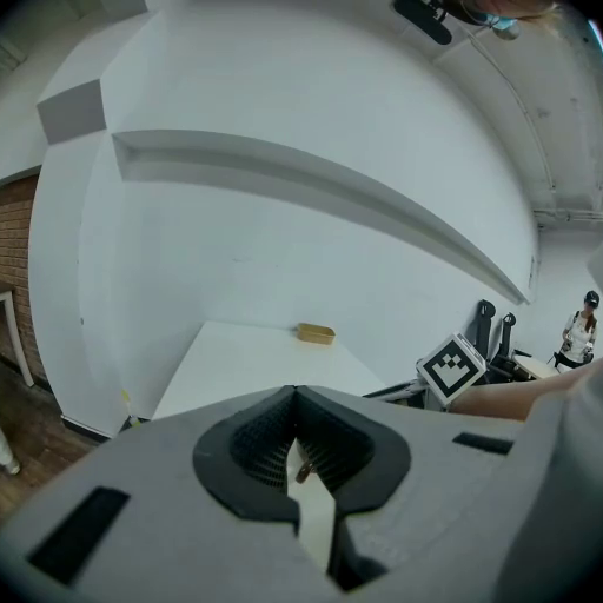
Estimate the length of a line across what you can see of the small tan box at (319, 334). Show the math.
Actual size ≈ 15.5 cm
Edge pixels: (298, 331), (333, 337)
Apparent size = sqrt((333 - 298)^2 + (337 - 331)^2) = 36 px
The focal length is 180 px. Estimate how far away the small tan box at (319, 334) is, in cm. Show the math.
Depth = focal length * actual size / apparent size = 180 * 15.5 / 36 = 77.5 cm
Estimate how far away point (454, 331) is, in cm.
121.6
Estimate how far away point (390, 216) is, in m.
0.854
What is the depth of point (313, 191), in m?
0.743
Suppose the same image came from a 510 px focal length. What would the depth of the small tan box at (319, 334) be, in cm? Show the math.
Depth = focal length * actual size / apparent size = 510 * 15.5 / 36 = 219.6 cm
